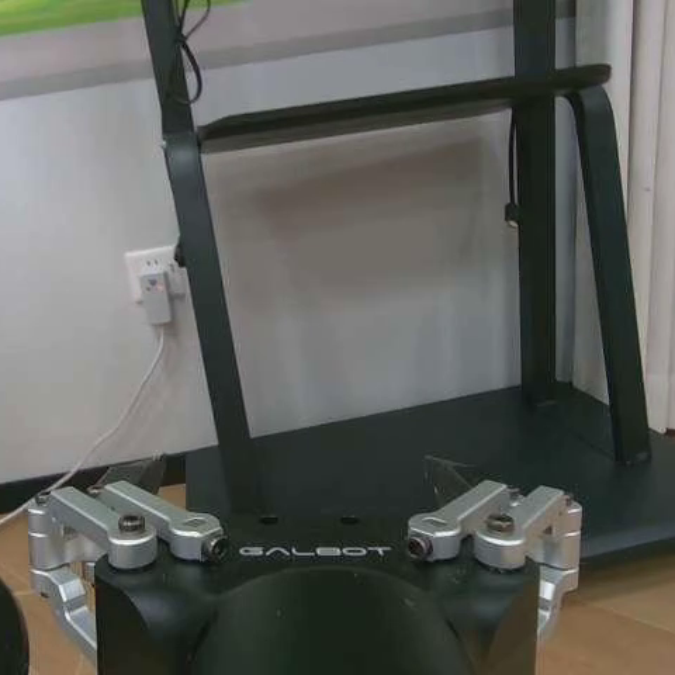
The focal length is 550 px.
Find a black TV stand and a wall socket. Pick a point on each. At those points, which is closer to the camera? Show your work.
Black TV stand: at (651, 495), depth ≈ 66.1 cm
Wall socket: at (145, 260), depth ≈ 90.0 cm
Depths: 66.1 < 90.0
Closer to the camera: black TV stand
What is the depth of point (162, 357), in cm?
95.5
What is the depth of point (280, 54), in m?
0.840
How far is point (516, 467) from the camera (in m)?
0.761
